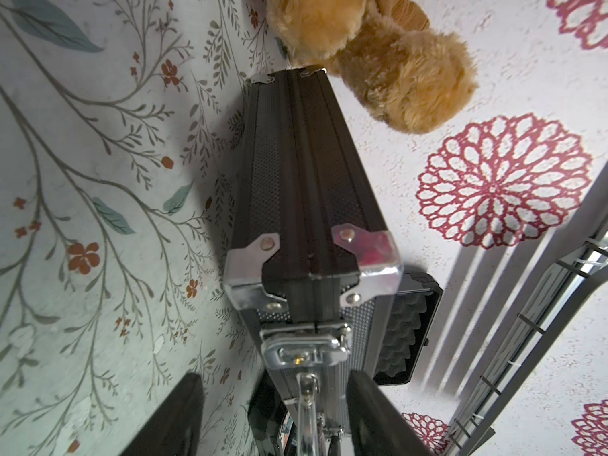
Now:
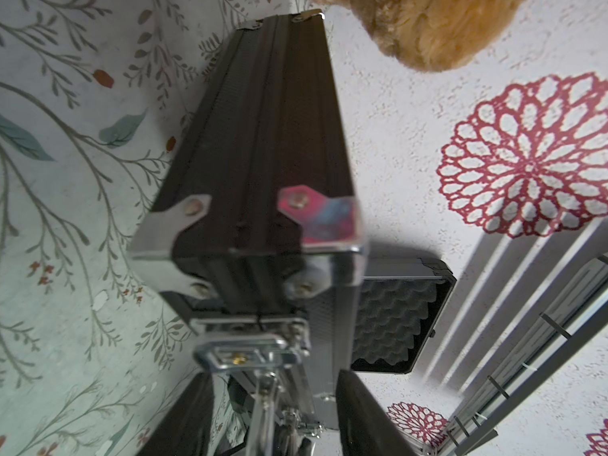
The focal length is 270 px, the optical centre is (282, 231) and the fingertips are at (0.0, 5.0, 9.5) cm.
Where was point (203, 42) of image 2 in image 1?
[230, 118]
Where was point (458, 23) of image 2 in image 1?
[433, 104]
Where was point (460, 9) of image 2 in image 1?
[433, 95]
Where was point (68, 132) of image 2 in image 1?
[144, 209]
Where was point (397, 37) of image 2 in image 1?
[387, 111]
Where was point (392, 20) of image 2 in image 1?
[382, 99]
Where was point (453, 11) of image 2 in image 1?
[428, 96]
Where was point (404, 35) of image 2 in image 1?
[393, 110]
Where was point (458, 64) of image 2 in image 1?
[434, 128]
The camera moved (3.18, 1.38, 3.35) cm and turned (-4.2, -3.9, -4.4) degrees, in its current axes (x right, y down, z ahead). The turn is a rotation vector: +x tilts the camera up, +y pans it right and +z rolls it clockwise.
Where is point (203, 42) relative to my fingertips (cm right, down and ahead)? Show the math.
Match in image 1: (230, 118)
Lens distortion: small
With the camera's turn undone = (230, 118) rotated by (4.2, 3.9, 4.4) degrees = (257, 92)
Shift in x = 257 - 203 = 54 px
Pixels from centre = 257 - 282 = -25 px
Depth = (focal length × move right - pixels from centre × move ahead) / shift = (270 × 3.18 - (-25) × 3.35) / 54 = (858.6 - (-83.75)) / 54 = 942.35 / 54 = 17.5 cm
Right of the camera ≈ -5.1 cm
Down from the camera ≈ -11.5 cm
From the fingertips = (right, down, depth) - fingertips = (-5.1, -11.5, 17.5) - (0.0, 5.0, 9.5) = (-5.1, -16.5, 8.0) cm
Between the fingers? no
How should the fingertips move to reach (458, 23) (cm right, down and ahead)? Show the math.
Match in image 1: (433, 104)
Lens distortion: small
With the camera's turn undone = (433, 104) rotated by (4.2, 3.9, 4.4) degrees = (476, 86)
Shift in y = 86 - 23 = 63 px
Pixels from centre = 86 - 231 = -145 px
Depth = (focal length × move down - pixels from centre × move ahead) / shift = (270 × 1.38 - (-145) × 3.35) / 63 = (372.6 - (-485.75)) / 63 = 858.35 / 63 = 13.6 cm
Right of the camera ≈ 9.0 cm
Down from the camera ≈ -9.8 cm
From the fingertips = (right, down, depth) - fingertips = (9.0, -9.8, 13.6) - (0.0, 5.0, 9.5) = (9.0, -14.8, 4.1) cm
Between the fingers? no
